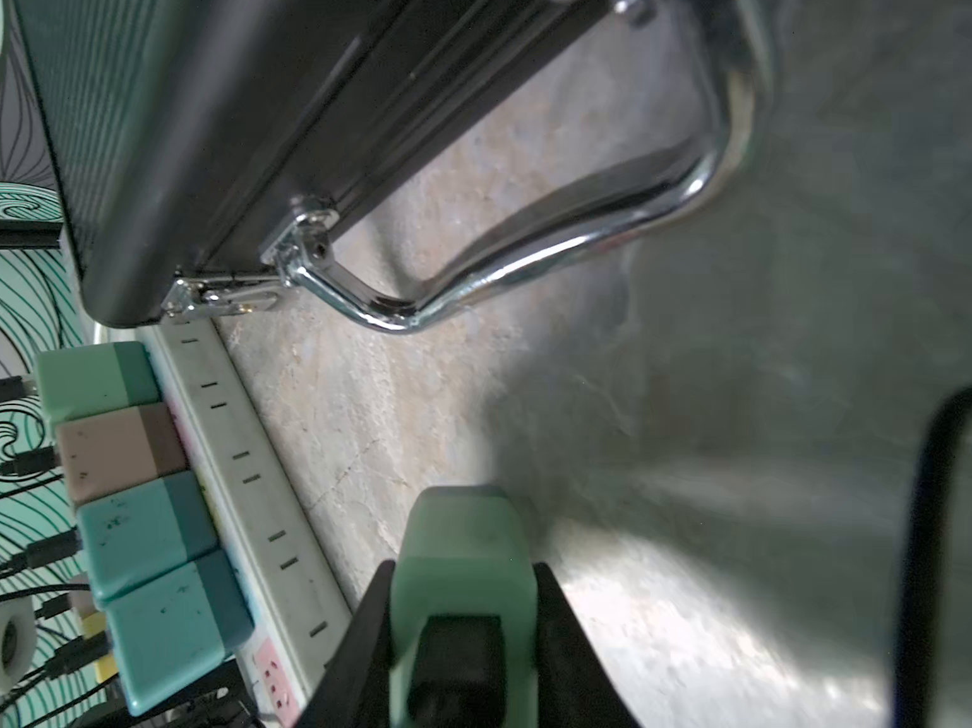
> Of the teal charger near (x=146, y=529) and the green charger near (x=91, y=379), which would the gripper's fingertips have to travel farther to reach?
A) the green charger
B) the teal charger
A)
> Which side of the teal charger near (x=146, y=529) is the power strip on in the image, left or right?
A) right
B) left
A)
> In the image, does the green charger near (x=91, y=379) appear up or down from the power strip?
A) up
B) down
A)
